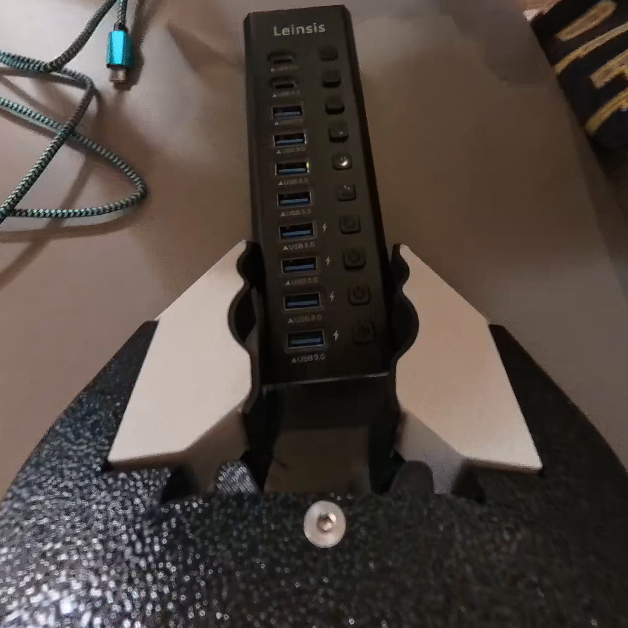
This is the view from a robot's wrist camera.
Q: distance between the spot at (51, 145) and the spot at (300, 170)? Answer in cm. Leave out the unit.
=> 11.0
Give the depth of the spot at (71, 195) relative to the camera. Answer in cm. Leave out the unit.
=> 15.3
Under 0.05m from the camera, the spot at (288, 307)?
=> nope
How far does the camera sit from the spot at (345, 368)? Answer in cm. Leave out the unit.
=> 12.0
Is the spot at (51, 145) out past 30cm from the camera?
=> nope
